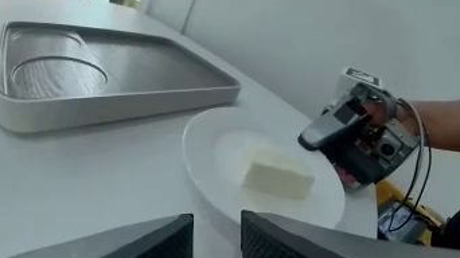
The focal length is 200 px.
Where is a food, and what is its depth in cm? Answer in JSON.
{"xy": [273, 172], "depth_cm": 14.8}
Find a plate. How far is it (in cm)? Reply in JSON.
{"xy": [219, 141], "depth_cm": 18.5}
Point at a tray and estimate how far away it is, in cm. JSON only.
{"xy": [61, 77], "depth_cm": 16.9}
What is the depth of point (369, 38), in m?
0.467
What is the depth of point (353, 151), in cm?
22.2
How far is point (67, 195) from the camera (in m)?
0.104
